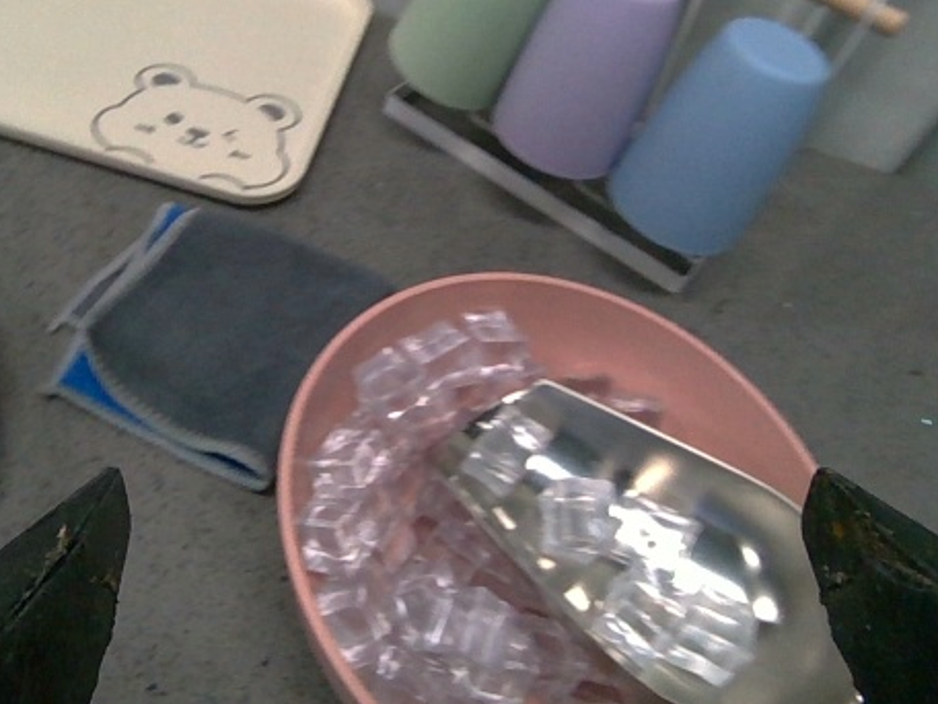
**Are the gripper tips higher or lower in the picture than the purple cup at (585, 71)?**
In the picture, the gripper tips appear lower than the purple cup at (585, 71).

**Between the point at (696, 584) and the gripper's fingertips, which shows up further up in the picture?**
The gripper's fingertips are further up in the picture.

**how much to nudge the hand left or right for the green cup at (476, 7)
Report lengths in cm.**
Close to 4.1 centimeters to the right.

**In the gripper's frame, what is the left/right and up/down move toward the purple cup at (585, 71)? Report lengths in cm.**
Move 9.4 centimeters to the right and 3.6 centimeters down.

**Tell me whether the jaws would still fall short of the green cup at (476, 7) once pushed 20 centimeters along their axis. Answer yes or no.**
yes

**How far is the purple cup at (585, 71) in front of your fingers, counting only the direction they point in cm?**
Looks like 34.9 centimeters.

